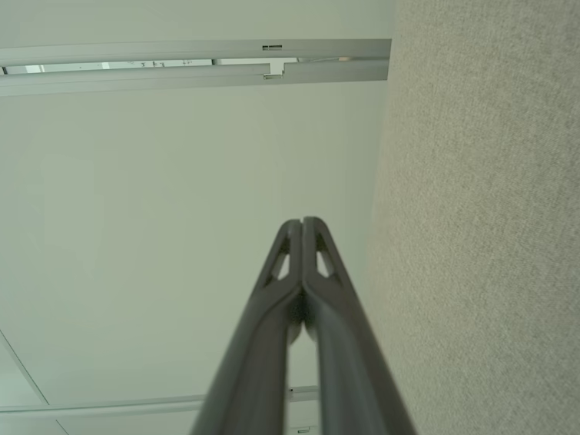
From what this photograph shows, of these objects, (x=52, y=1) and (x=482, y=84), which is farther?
(x=52, y=1)

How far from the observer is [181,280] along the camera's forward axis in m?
0.856

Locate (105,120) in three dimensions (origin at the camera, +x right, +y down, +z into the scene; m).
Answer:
(-0.325, -0.172, 0.659)

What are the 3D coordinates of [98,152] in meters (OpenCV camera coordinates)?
(-0.350, -0.119, 0.686)

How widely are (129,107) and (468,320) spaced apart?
624mm

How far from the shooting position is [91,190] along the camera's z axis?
72.3cm

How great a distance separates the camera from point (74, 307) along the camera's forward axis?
33.55 inches

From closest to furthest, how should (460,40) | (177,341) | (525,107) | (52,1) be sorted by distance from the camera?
(525,107) < (460,40) < (52,1) < (177,341)

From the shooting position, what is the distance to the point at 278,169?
74.3 cm

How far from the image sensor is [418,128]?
0.305m

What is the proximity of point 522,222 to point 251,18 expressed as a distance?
55.8cm

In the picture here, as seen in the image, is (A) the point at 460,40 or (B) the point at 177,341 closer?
(A) the point at 460,40

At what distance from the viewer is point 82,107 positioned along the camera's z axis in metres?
0.642

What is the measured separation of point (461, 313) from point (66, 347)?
955 mm

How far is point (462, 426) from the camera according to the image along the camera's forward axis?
0.266 meters

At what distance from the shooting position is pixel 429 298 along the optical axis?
0.299m

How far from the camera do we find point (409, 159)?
1.068ft

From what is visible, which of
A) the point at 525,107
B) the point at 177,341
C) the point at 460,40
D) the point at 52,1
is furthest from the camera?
the point at 177,341

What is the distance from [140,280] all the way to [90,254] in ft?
0.382

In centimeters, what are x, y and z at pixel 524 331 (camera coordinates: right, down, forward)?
(12.0, 5.8, 19.5)

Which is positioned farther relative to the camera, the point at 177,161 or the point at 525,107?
the point at 177,161

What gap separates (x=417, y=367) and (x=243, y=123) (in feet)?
1.660

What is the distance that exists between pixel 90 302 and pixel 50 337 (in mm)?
154
